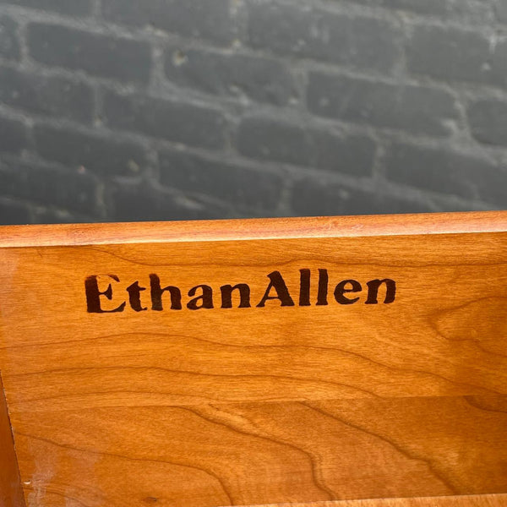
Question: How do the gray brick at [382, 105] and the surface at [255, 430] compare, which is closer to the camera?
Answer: surface at [255, 430]

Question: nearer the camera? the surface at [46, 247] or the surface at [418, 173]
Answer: surface at [46, 247]

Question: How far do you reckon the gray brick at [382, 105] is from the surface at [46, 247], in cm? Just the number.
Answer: 79.4

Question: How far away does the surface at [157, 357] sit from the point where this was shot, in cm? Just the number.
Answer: 84.1

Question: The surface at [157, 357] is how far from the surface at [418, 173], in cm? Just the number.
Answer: 78.0

